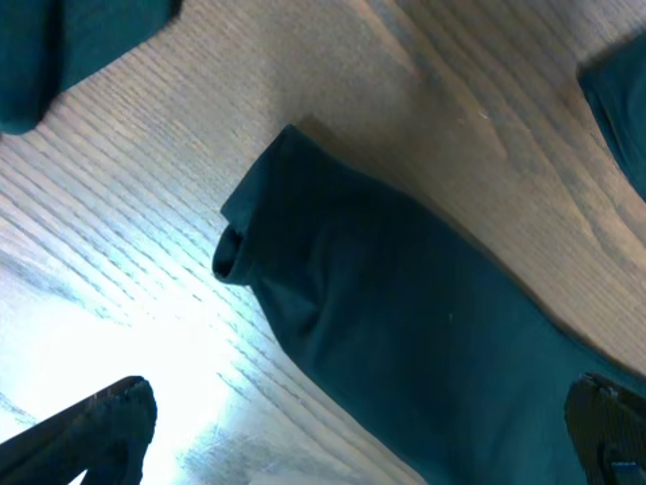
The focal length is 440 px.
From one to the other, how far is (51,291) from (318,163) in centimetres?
13.8

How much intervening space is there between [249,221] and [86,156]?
0.078m

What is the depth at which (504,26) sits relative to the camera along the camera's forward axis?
0.218 metres

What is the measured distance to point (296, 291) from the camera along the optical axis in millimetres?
220

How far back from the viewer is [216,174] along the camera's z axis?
21.4cm

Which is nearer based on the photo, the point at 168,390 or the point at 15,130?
the point at 15,130

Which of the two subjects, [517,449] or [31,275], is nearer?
[31,275]

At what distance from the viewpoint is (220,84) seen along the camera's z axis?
0.210m

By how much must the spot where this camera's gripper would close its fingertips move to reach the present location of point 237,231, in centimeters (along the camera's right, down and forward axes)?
(-4.8, -3.9, 12.0)

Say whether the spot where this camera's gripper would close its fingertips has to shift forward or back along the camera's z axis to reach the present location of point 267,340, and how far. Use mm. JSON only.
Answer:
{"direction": "forward", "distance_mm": 129}

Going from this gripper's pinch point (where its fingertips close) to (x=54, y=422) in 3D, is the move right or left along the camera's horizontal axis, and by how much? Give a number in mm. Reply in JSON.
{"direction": "left", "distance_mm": 51}

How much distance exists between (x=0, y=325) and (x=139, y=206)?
0.272 feet

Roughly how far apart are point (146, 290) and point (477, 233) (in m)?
0.169

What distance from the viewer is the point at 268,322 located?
223 mm

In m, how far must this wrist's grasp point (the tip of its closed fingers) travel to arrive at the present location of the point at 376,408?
0.147

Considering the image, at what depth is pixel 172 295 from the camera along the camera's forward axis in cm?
21.8

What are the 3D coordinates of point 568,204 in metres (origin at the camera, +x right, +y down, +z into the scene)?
(0.136, -0.021, 0.231)

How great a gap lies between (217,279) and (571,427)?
16.7 centimetres

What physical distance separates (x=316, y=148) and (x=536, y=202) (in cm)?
12.2

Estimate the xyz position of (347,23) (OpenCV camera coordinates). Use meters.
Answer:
(0.012, -0.106, 0.212)

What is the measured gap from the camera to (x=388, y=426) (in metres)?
0.232

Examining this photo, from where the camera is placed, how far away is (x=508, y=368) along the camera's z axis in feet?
0.775

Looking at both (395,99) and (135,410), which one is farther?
(395,99)

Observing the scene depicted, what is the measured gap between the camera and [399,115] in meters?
0.218

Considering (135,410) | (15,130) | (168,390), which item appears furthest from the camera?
(168,390)

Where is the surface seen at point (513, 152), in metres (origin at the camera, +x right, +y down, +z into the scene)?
(0.102, -0.048, 0.225)

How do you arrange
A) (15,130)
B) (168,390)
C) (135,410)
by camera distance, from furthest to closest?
(168,390), (15,130), (135,410)
